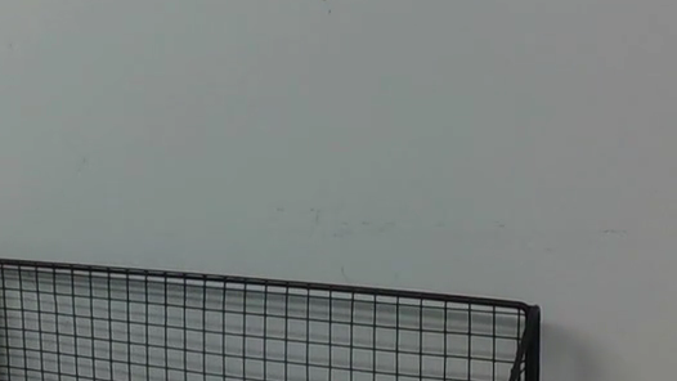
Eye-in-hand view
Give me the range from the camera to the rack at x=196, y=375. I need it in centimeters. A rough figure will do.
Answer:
about 70 cm
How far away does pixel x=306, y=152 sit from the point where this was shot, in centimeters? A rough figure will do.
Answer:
about 65 cm
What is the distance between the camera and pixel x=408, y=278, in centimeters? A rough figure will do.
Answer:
about 65 cm
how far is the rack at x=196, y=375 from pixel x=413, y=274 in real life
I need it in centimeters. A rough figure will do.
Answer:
about 15 cm
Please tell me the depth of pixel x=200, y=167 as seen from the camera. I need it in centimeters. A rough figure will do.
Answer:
about 68 cm
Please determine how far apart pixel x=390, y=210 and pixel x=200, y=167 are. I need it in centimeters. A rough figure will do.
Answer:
about 12 cm
